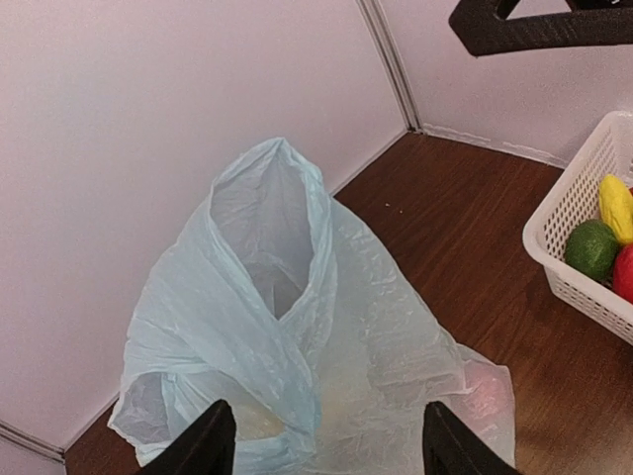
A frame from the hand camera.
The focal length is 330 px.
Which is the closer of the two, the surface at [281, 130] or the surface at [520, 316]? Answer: The surface at [520, 316].
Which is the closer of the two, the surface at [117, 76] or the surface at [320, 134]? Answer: The surface at [117, 76].
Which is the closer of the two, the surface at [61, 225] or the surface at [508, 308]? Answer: The surface at [508, 308].
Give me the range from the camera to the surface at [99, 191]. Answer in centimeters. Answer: 44.5 cm.
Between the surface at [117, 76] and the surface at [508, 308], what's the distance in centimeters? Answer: 64.1 cm.
